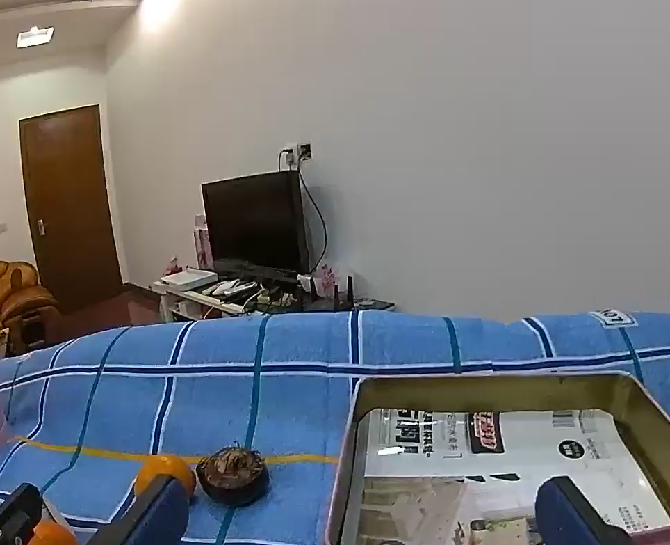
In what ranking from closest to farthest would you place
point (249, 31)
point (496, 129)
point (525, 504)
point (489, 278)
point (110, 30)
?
point (525, 504) → point (496, 129) → point (489, 278) → point (249, 31) → point (110, 30)

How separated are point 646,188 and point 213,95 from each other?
2200 millimetres

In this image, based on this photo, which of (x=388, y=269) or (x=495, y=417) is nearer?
(x=495, y=417)

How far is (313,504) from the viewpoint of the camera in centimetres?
22.9

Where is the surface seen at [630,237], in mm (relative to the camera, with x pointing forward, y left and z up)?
(986, -812, 138)

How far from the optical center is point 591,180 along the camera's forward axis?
1041 mm

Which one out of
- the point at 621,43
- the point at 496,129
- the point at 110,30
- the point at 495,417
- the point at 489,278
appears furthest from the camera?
the point at 110,30

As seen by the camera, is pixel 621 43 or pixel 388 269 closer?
pixel 621 43

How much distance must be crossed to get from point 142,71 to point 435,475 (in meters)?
3.716

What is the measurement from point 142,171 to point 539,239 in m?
3.137

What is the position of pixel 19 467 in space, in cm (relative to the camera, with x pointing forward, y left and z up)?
(26.2, 27.5, -14.6)

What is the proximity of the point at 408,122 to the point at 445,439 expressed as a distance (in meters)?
1.362

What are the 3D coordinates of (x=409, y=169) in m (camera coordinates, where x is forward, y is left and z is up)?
(1.490, -0.257, 0.375)

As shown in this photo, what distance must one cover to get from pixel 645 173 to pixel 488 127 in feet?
1.657

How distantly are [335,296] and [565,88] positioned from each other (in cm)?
107.4

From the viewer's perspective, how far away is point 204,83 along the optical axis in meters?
2.352

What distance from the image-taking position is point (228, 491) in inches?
8.86

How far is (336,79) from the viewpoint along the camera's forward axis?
163.7 cm

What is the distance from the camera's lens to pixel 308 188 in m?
1.876

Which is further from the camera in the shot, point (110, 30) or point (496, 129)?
point (110, 30)

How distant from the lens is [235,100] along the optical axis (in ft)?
7.071

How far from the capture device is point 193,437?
11.57 inches

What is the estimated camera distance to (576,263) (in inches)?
44.09
